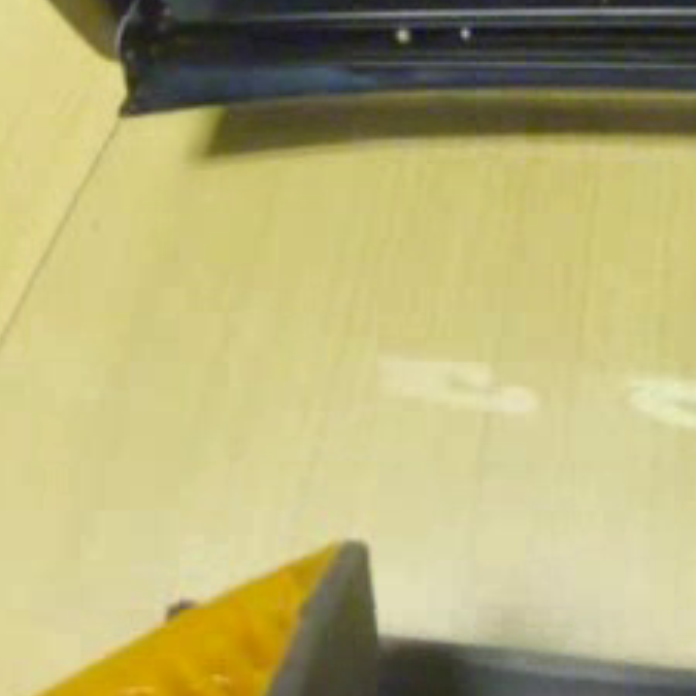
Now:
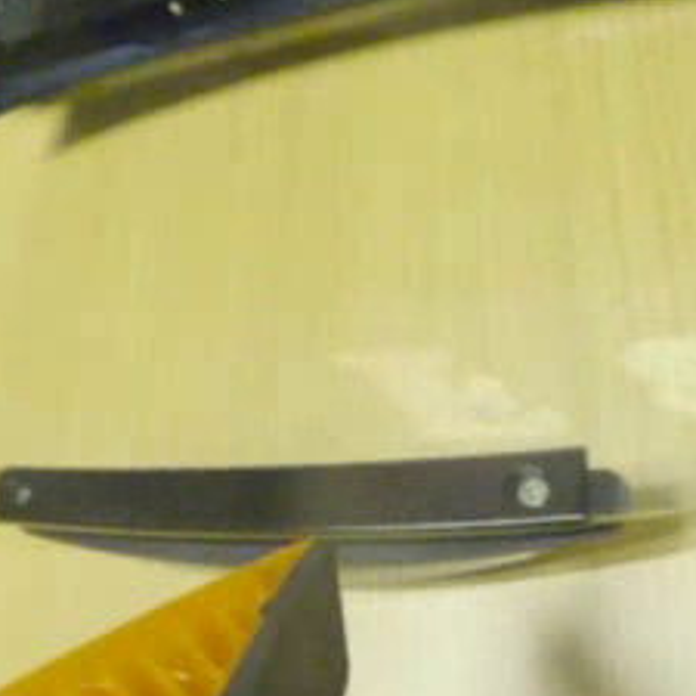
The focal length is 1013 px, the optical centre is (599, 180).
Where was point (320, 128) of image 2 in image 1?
[547, 219]
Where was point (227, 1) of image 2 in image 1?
[463, 44]
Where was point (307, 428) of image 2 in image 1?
[490, 579]
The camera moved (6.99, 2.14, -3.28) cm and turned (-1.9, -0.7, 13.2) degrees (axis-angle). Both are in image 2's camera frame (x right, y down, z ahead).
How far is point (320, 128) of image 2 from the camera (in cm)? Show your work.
In image 1: (547, 219)
Lens distortion: too large to triangulate
Depth by eye ≈ 27.4 cm
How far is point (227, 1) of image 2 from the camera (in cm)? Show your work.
In image 1: (463, 44)
Lens distortion: too large to triangulate
Depth by eye ≈ 27.6 cm
